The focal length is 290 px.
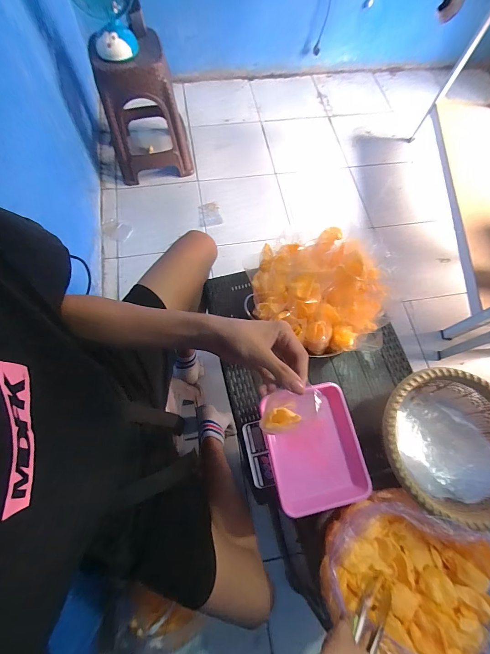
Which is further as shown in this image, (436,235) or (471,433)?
(436,235)

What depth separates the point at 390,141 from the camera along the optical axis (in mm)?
1745

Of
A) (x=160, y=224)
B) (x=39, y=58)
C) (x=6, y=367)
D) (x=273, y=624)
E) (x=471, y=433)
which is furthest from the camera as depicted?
(x=160, y=224)

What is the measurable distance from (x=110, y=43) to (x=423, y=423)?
159.7 centimetres

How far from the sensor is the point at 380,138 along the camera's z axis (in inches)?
69.73

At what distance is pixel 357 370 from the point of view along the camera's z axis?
28.45 inches

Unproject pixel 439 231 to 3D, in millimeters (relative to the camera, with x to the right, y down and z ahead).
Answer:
(974, -478, 1468)

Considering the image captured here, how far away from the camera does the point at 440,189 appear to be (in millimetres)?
1586

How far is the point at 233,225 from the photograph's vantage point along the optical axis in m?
1.466

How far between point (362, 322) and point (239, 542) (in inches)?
22.52

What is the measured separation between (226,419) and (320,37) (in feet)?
7.213

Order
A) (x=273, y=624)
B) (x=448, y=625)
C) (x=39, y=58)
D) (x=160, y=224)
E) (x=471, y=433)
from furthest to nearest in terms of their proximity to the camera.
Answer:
1. (x=160, y=224)
2. (x=39, y=58)
3. (x=273, y=624)
4. (x=471, y=433)
5. (x=448, y=625)

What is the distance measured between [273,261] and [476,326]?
96.8 cm

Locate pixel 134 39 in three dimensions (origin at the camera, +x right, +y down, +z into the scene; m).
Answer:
(-0.422, -1.098, 1.124)

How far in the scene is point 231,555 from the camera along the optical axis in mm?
636

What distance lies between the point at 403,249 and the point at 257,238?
0.751 metres

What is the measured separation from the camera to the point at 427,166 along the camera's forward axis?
5.534 ft

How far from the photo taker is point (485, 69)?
1857mm

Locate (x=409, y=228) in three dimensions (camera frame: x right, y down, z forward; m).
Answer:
(0.852, -0.509, 1.520)

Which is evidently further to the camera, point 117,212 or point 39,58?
point 117,212

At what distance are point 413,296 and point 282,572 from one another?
1.219 m

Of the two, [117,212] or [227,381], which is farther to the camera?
[117,212]

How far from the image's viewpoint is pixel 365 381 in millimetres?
716
